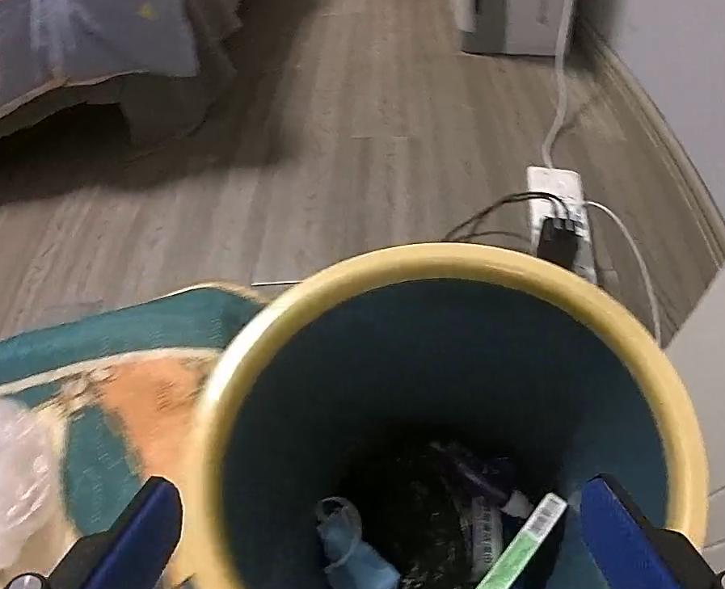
Weighing point column 207, row 516 against point column 482, row 199 for camera distance, the nearer is point column 207, row 516.
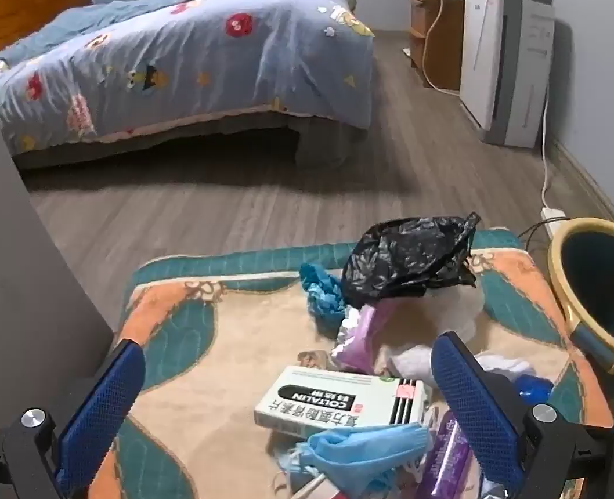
Weighing point column 174, row 480 against point column 261, row 380 for camera distance, the nearer is point column 174, row 480.
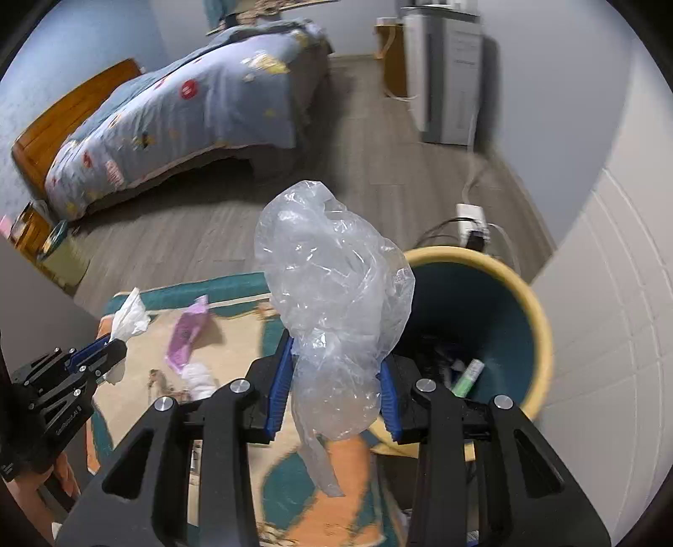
Weighing point column 279, row 412 against point column 509, row 301 for camera distance, the nearer is point column 279, row 412.
